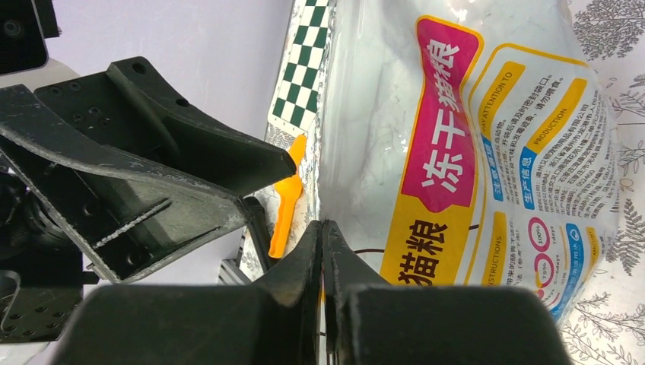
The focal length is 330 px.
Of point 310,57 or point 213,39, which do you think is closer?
point 310,57

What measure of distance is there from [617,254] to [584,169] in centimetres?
15.5

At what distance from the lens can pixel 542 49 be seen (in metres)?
0.14

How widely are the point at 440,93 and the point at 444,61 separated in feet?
0.06

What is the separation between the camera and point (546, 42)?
13.8 cm

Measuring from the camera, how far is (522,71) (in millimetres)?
148

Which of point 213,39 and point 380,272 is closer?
point 380,272

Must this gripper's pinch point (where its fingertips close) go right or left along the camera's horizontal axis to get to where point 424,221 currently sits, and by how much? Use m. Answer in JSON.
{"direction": "right", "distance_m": 0.045}

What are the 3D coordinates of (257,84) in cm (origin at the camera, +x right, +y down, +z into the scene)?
(-16.1, -23.9, 77.2)

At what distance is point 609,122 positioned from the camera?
6.78 inches

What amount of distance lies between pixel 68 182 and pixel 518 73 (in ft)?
0.70

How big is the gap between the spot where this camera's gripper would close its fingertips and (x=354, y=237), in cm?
1.5

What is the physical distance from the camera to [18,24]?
0.539ft

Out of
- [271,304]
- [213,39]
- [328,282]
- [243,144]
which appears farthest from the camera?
[213,39]

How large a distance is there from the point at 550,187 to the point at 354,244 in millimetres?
119

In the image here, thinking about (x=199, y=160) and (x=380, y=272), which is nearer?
(x=380, y=272)

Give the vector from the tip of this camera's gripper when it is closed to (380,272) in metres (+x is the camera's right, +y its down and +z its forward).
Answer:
(0.026, 0.022, 0.003)

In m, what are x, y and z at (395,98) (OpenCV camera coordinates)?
(0.029, -0.036, 0.136)

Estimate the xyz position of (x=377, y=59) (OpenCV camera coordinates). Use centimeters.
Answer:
(2.1, -5.2, 13.5)

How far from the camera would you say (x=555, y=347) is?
0.099ft

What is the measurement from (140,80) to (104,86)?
0.02m

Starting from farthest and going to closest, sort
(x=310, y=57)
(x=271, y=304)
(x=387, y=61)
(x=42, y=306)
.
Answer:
(x=310, y=57), (x=42, y=306), (x=387, y=61), (x=271, y=304)

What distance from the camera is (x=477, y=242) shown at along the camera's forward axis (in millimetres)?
149

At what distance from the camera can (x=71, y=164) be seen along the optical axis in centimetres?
13.2

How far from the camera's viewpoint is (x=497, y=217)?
0.499 ft

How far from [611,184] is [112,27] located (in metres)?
0.72

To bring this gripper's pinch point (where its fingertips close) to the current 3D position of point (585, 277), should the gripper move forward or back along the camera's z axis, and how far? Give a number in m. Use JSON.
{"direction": "forward", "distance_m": 0.043}
